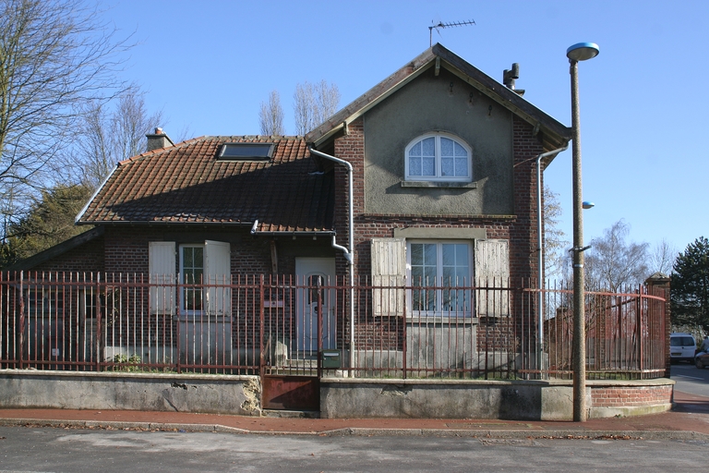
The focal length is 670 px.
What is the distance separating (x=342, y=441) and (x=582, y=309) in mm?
4591

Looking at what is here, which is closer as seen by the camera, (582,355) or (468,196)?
(582,355)

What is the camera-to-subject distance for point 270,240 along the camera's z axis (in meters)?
14.9

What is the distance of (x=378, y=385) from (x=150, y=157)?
9.92m

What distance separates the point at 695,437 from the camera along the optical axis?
1066cm

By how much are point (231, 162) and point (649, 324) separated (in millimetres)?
10667

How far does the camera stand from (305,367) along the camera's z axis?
12.3m

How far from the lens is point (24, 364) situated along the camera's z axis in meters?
12.0

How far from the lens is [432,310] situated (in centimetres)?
1390

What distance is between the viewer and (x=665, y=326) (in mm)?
13984

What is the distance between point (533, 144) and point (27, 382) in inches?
419

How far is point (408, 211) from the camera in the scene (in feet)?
46.3

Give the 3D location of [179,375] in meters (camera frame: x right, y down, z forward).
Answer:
(-2.94, 2.34, 11.33)

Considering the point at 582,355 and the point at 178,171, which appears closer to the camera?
the point at 582,355

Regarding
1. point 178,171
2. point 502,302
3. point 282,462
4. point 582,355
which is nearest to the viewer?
point 282,462

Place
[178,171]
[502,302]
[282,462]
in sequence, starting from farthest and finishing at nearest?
1. [178,171]
2. [502,302]
3. [282,462]

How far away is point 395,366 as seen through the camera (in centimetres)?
1235

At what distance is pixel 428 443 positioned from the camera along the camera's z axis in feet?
31.8

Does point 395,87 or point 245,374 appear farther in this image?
point 395,87

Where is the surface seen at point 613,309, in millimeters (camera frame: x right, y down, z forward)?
(4782, 1355, 12438)

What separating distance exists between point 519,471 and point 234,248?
8968mm

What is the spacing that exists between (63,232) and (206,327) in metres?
12.8

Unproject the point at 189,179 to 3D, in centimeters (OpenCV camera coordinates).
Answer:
(-407, -140, 1662)
